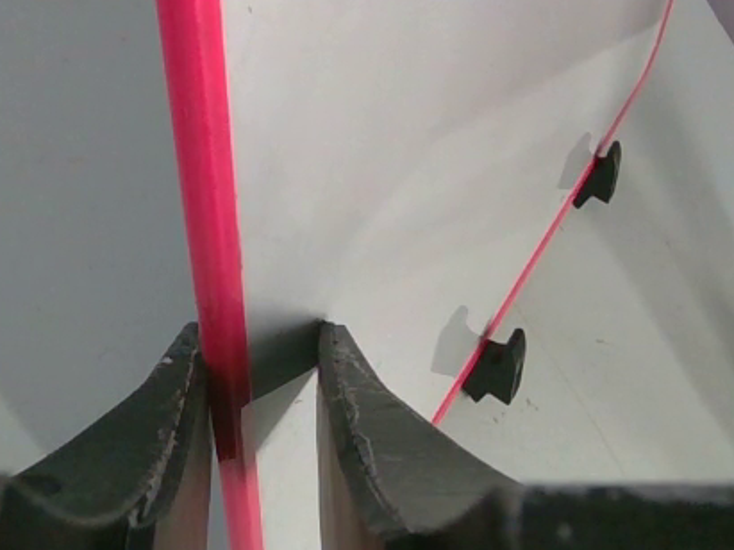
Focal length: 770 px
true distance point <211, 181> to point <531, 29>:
138 millimeters.
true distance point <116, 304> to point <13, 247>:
36 millimeters.
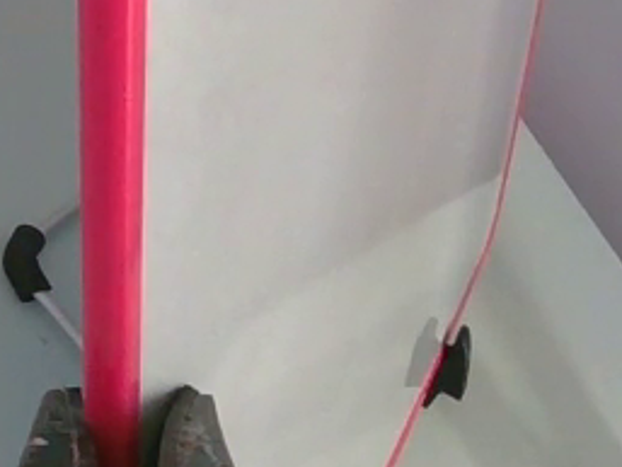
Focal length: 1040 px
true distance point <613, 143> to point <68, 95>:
513 millimeters.
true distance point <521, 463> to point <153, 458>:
427 millimeters.
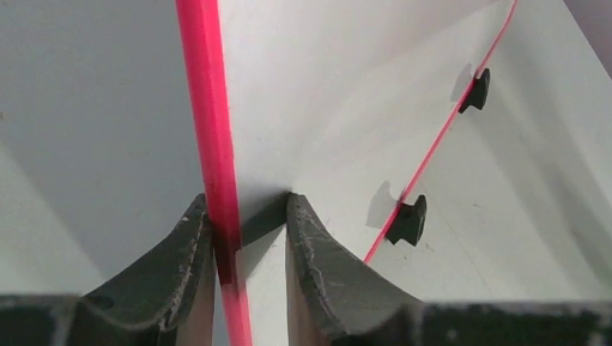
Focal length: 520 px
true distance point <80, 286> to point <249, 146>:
129 millimeters.
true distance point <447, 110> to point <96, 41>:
219 millimeters.
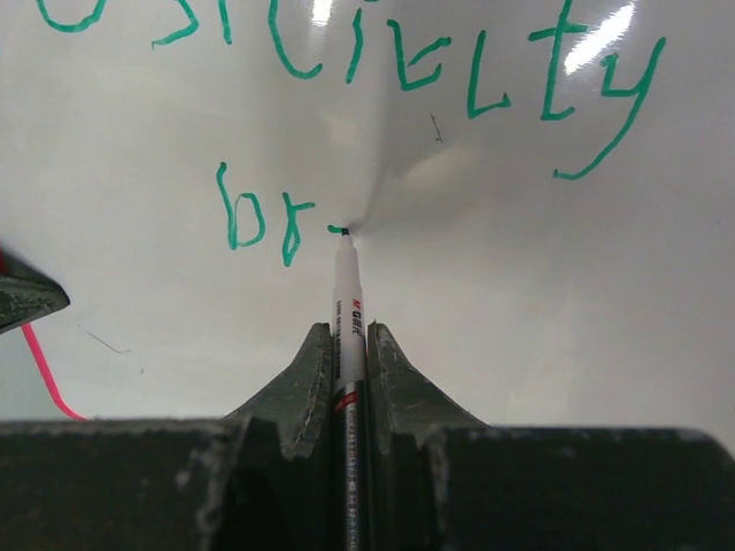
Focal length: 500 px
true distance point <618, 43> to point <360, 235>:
104 millimeters.
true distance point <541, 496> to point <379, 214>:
159 millimeters.
